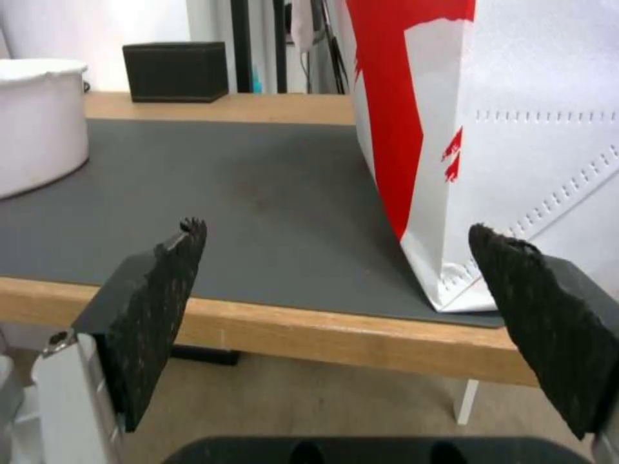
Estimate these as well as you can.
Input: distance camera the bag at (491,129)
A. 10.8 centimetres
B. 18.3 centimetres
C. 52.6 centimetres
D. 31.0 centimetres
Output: B
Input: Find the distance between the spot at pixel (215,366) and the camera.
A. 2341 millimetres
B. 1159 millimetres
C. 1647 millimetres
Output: B
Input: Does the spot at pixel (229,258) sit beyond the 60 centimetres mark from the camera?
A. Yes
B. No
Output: B
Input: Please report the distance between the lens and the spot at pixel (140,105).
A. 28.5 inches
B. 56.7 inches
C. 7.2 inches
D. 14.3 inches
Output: A
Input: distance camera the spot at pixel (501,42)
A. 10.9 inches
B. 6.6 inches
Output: B
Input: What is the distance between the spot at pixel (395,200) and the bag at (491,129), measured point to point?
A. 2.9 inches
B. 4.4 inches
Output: A
